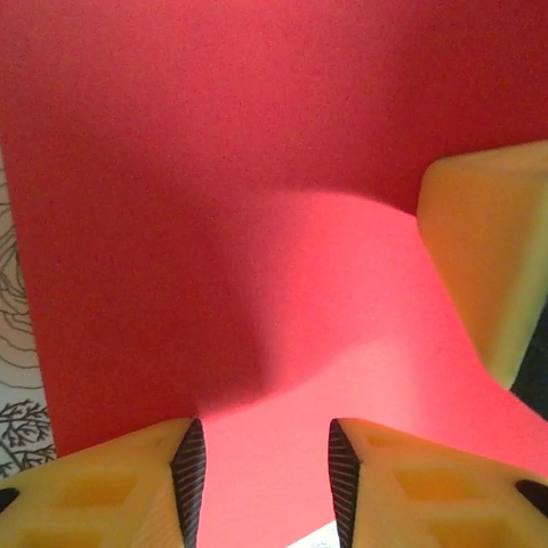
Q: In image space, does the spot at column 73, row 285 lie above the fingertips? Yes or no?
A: yes
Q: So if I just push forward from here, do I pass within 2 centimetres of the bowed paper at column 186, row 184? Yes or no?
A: no
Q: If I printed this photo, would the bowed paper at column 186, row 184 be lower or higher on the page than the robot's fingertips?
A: higher
